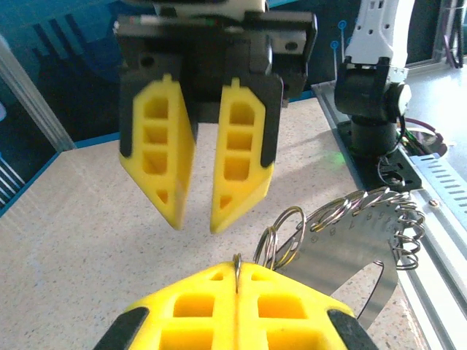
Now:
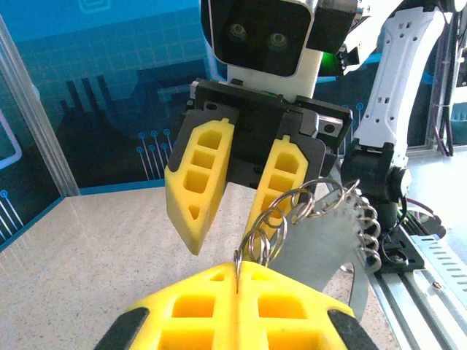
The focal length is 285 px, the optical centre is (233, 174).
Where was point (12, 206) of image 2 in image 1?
[9, 166]
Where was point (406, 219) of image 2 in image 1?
[405, 139]
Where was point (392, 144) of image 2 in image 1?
[387, 58]
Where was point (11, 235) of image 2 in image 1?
[14, 193]
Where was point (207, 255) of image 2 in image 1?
[203, 195]
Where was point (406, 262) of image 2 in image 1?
[402, 183]
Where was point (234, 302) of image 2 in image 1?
on the gripper
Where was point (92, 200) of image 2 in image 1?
[87, 153]
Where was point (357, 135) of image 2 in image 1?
[349, 53]
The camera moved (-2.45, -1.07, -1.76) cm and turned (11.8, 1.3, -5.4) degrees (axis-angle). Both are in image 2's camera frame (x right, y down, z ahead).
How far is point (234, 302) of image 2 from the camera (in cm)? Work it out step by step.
In image 1: it moves with the camera, so can't triangulate
Depth by eye ≈ 6.6 cm
